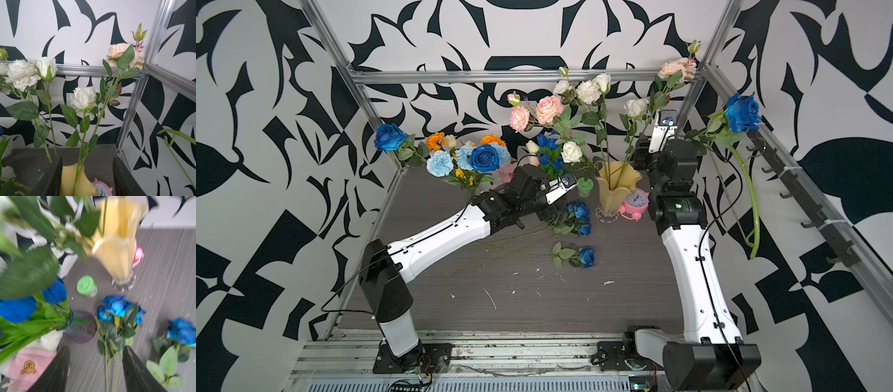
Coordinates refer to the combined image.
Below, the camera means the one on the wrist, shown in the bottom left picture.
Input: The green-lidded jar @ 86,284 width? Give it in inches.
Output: I'd say 3 inches.
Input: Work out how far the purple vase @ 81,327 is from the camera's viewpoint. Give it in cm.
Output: About 30 centimeters.
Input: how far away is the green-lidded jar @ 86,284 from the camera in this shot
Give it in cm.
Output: Close to 40 centimeters.
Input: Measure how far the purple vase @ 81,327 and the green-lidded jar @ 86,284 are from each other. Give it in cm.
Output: Around 15 centimeters, point to point.
